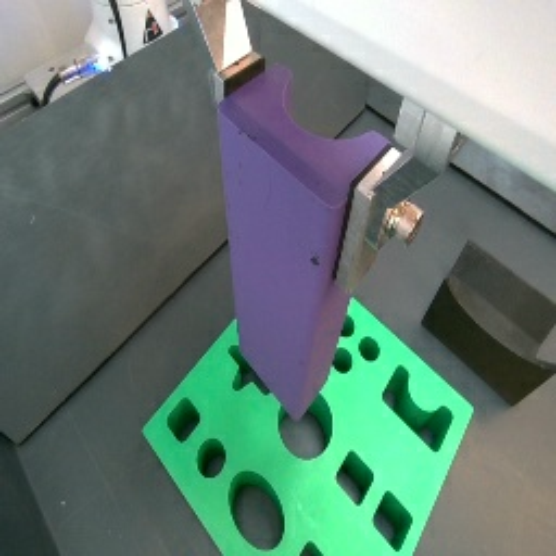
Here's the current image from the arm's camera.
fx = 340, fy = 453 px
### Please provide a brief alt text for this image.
Gripper holding purple block over green board

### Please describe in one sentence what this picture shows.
A gripper with metal jaws holds a purple block with a curved notch in its top above a green board with variously shaped holes, while a dark block with a curved recess rests on the grey surface nearby.

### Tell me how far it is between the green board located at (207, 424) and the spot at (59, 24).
31.4 in.

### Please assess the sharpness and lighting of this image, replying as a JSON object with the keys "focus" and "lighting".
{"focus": "slightly soft", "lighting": "bright and adequate"}

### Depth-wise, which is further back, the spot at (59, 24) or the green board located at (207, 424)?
The spot at (59, 24).

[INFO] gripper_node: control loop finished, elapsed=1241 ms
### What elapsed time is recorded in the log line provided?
1241 ms

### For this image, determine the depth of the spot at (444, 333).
16.0 in.

